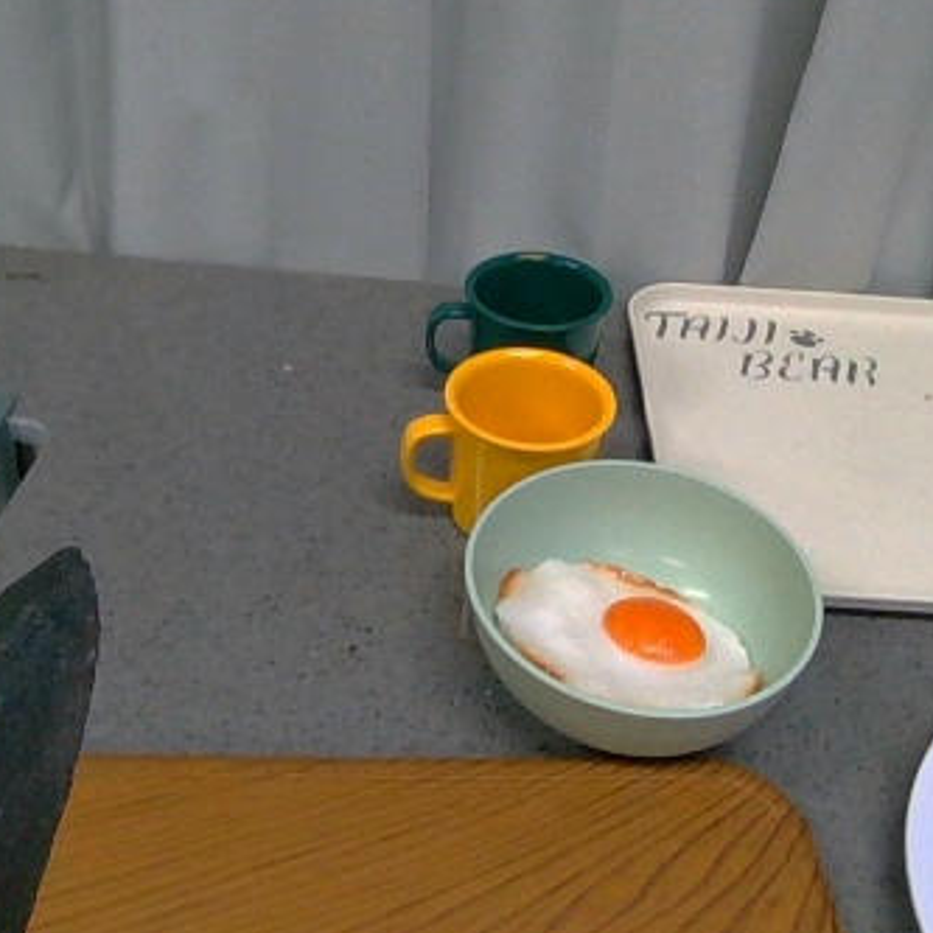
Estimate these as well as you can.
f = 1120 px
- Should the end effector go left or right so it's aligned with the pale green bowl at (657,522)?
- Right.
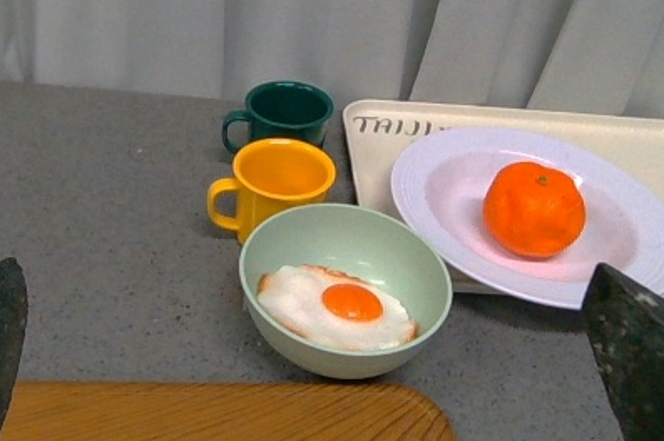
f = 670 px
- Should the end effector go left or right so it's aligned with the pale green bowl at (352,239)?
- Right.
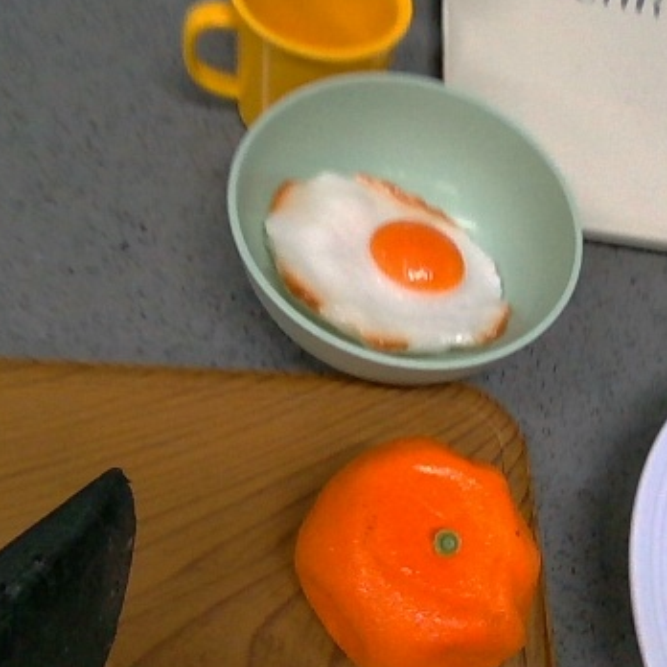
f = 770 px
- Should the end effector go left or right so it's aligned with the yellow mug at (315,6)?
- Left.
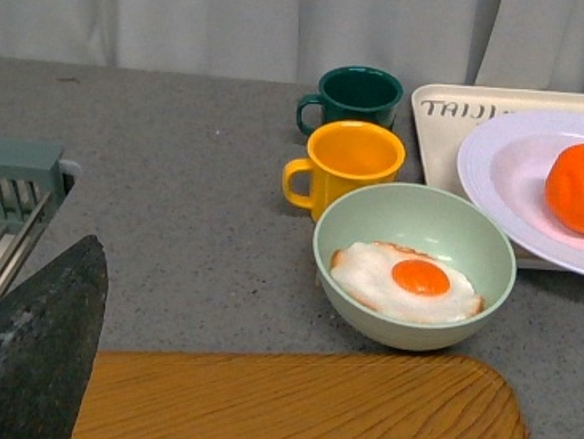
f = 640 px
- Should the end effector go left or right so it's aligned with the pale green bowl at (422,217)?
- Right.
